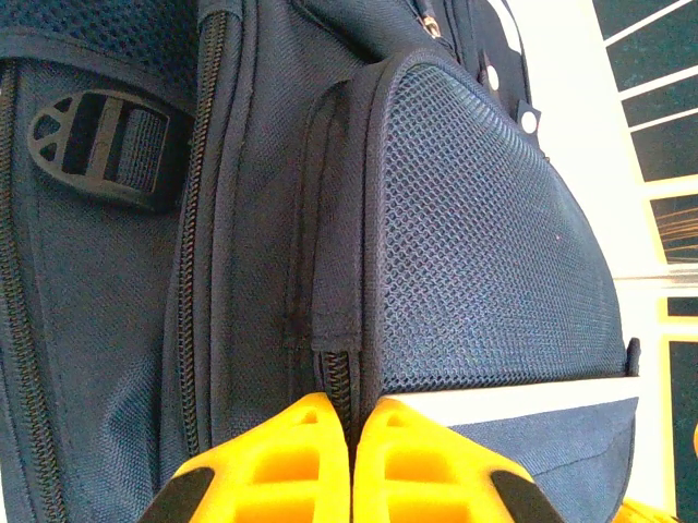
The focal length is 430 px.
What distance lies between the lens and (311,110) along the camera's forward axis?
12.2 centimetres

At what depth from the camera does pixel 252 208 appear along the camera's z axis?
0.114m

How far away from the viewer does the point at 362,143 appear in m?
0.102

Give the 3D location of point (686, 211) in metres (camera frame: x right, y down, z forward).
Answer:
(0.463, -0.071, 0.582)

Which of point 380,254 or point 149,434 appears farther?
point 149,434

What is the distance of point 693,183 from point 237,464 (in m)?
0.656

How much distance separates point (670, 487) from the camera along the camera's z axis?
2.068 feet

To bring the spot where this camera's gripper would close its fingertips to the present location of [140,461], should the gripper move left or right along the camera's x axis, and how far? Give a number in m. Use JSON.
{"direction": "left", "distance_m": 0.061}

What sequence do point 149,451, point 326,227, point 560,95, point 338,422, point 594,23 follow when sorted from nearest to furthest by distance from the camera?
point 338,422, point 326,227, point 149,451, point 594,23, point 560,95

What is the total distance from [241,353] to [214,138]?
0.183ft

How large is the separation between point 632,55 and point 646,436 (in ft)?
1.898

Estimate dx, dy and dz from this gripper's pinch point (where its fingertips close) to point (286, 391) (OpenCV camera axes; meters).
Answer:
(-0.017, -0.001, 0.019)

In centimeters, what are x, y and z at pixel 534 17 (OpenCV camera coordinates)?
(16.5, -21.6, 37.5)

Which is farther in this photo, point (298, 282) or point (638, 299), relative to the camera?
point (638, 299)

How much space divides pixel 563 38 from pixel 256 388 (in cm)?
42.7

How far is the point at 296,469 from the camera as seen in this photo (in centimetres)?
7.3

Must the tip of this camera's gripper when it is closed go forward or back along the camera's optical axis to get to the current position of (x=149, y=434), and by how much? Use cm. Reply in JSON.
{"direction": "forward", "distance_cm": 3.1}

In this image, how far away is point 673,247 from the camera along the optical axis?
0.668 meters

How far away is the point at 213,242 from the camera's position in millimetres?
110

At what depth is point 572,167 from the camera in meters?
0.537

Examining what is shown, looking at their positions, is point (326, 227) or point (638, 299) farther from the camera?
point (638, 299)

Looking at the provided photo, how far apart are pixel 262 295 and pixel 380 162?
46 mm

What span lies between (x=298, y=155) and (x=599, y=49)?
0.405m

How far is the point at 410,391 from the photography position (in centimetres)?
10.2

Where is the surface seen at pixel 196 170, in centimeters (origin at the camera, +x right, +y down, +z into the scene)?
(-3.9, -2.4, 11.1)

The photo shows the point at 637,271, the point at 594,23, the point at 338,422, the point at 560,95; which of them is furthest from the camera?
the point at 637,271

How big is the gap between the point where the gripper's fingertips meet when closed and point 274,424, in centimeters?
2.2
